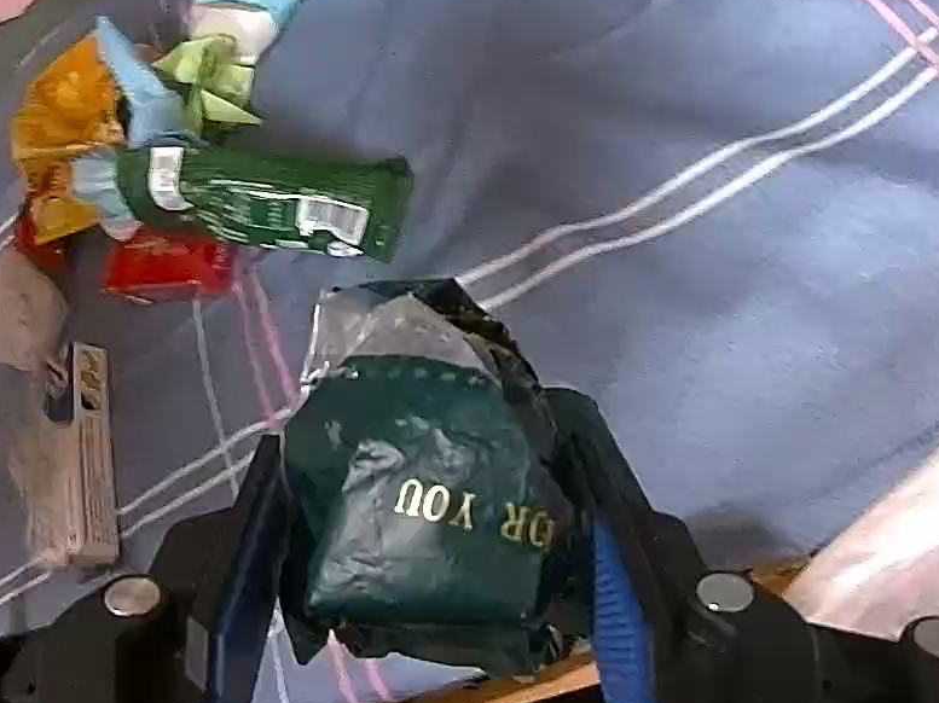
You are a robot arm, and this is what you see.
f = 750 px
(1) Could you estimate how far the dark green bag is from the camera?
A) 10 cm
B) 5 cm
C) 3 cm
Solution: A
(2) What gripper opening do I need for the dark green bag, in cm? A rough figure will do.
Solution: 4 cm.
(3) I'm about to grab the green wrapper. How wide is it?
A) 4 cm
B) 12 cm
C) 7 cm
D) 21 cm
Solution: A
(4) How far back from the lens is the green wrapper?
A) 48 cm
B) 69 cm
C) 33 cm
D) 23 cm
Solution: C
